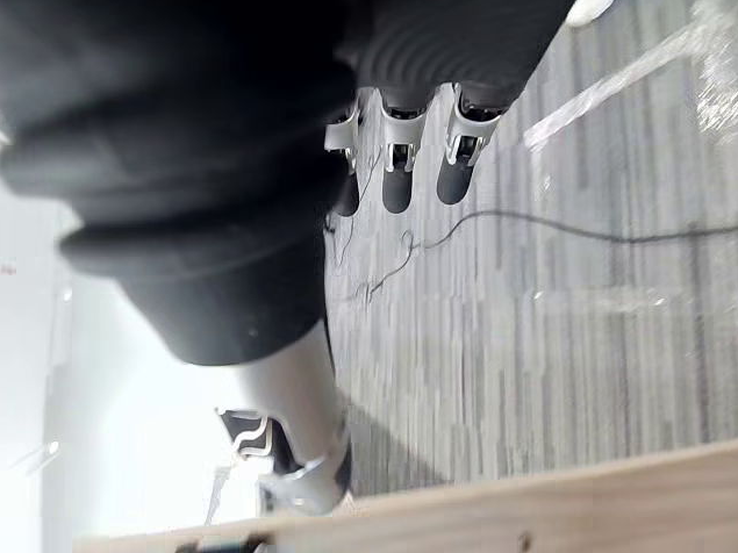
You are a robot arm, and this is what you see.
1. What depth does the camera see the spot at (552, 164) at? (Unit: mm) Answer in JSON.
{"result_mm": 960}
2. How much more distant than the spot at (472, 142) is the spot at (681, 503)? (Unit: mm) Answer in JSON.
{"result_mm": 96}
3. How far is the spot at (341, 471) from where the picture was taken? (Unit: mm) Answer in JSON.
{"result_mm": 85}
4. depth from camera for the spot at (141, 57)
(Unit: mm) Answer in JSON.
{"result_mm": 40}
